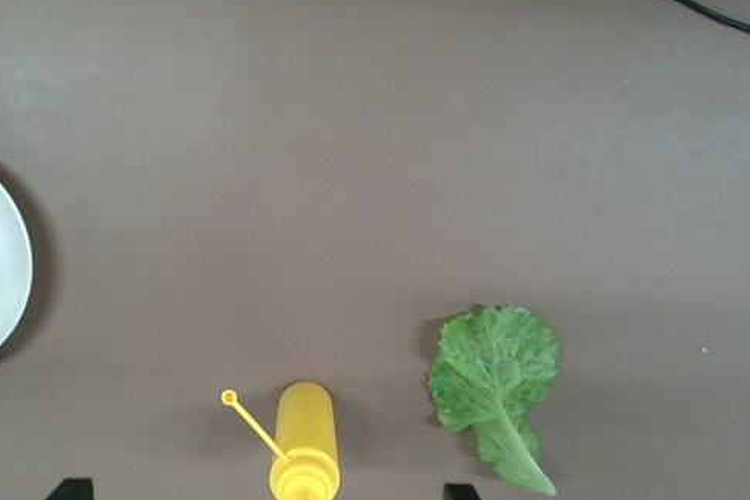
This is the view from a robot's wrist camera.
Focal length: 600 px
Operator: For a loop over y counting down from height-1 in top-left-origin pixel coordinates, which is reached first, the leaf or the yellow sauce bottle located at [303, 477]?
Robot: the yellow sauce bottle
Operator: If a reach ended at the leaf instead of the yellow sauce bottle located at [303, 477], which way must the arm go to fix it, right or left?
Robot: left
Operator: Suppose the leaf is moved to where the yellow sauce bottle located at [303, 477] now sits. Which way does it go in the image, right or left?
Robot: left
